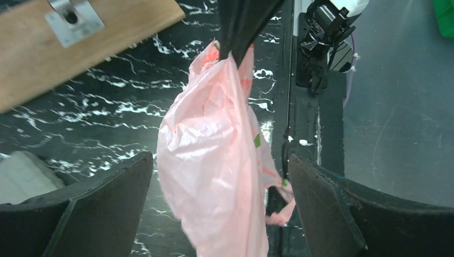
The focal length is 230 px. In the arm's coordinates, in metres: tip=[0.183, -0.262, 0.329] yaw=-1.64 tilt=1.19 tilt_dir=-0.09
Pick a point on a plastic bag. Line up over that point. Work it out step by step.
Plastic bag: pixel (216, 168)
Where the gripper would land: (219, 158)
Error right in the image: about -0.002 m
Error up in the image: about -0.006 m
Image right, in the arm's axes = (cos(yaw), sin(yaw)) = (cos(-1.64), sin(-1.64)) = (-0.069, -0.998)
Image up, in the arm's axes = (-sin(yaw), cos(yaw)) = (0.998, -0.069)
Move = error right * image right + error up * image up = -0.002 * (-0.069, -0.998) + (-0.006) * (0.998, -0.069) = (-0.006, 0.002) m
Target = tip + move = (0.183, -0.262) + (-0.006, 0.002) = (0.177, -0.260) m
Distance to move = sqrt((-0.006)^2 + 0.002^2) = 0.006 m
Lined up already (within 0.02 m)? 0.006 < 0.02, so yes
